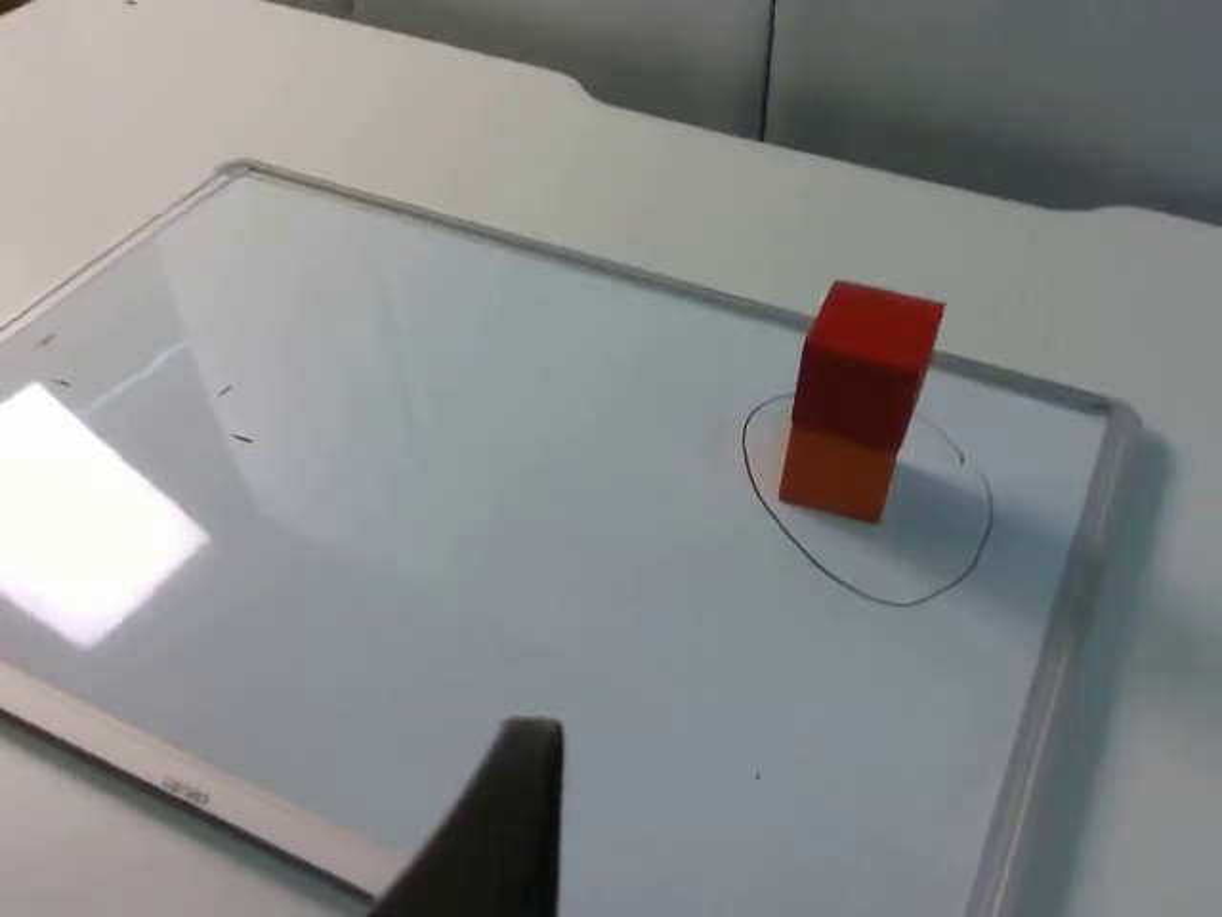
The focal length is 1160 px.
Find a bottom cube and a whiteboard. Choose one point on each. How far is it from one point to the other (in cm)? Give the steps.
Bottom cube: pixel (837, 476), depth ≈ 53.3 cm
Whiteboard: pixel (371, 482), depth ≈ 57.1 cm
Offset in the image plane ≈ 22.1 cm
Depth offset = 57.1 - 53.3 = 3.8 cm
Distance = sqrt(offset in the image plane^2 + depth offset^2) = sqrt(22.1^2 + 3.8^2) = 22.4 cm
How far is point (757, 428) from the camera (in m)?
0.598
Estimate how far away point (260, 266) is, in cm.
70.7
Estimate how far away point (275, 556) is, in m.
0.536
